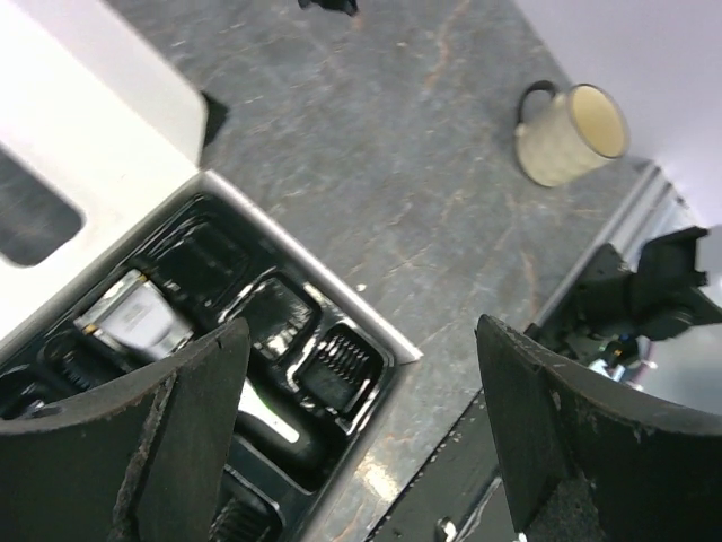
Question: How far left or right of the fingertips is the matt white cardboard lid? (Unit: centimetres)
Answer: Close to 16.5 cm left.

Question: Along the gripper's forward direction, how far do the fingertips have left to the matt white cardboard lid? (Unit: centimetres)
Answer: Still 17.0 cm.

